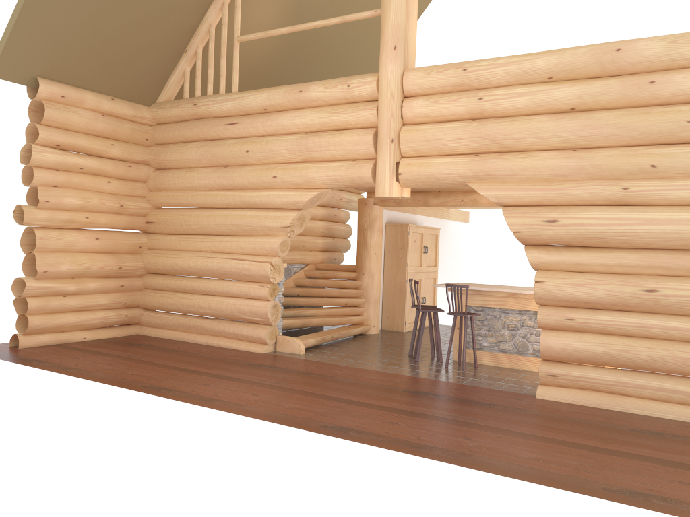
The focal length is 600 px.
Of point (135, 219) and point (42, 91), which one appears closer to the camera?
point (42, 91)

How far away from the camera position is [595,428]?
636cm

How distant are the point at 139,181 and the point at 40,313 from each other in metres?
3.03

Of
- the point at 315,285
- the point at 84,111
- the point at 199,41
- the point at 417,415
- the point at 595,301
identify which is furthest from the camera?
the point at 315,285

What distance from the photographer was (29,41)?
9144mm

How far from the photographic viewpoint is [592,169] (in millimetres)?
7386

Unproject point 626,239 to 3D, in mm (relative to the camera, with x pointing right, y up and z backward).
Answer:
(3376, 222, -7172)

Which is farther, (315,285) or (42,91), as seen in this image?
(315,285)

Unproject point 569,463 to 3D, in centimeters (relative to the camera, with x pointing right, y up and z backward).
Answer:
(198, -180, -525)

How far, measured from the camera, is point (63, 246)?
1016 centimetres

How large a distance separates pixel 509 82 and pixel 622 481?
526 centimetres

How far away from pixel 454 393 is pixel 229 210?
17.1 ft

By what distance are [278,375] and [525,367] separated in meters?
3.94

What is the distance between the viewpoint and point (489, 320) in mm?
9791

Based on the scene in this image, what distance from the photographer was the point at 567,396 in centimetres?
745

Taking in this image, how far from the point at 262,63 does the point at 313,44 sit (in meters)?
1.39

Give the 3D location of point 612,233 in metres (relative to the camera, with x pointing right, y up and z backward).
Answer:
(3.23, 0.30, -7.21)

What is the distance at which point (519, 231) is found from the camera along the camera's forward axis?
779cm

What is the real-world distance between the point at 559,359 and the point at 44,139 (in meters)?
8.49

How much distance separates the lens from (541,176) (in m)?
7.74

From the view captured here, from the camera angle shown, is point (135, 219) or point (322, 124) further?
point (135, 219)

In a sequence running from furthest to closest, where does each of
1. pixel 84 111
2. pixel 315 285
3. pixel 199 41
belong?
pixel 315 285
pixel 199 41
pixel 84 111

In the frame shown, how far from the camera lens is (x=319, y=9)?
1272cm
